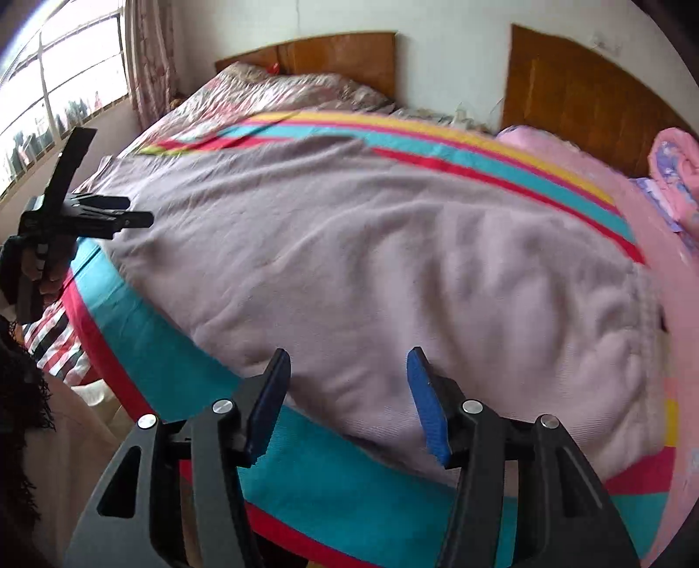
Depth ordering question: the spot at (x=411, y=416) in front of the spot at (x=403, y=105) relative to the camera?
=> Yes.
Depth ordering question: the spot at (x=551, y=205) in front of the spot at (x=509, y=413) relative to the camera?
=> No.
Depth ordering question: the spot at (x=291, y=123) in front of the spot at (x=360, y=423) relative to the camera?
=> No.
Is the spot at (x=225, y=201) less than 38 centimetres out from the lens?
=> Yes.
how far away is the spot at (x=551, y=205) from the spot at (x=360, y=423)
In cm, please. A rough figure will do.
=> Around 32 centimetres, point to point.
